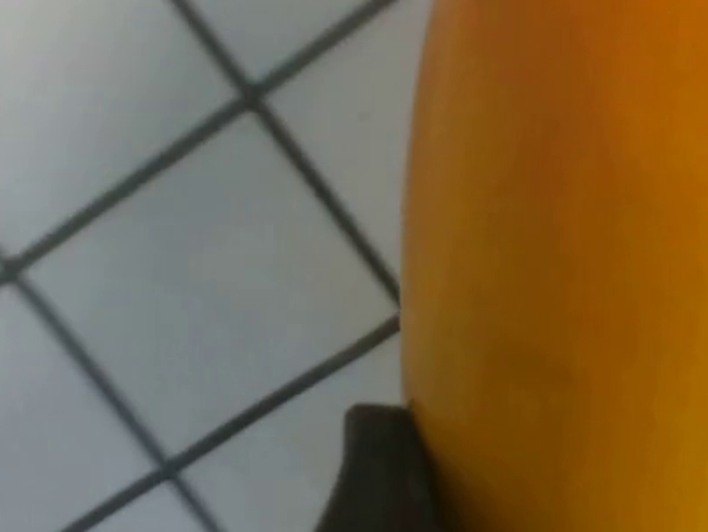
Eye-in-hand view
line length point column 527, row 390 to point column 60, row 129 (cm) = 9.6
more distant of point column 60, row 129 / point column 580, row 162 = point column 60, row 129
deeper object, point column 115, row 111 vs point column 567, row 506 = point column 115, row 111
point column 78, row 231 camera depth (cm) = 15.9
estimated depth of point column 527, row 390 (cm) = 8.5
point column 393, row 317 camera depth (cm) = 15.7
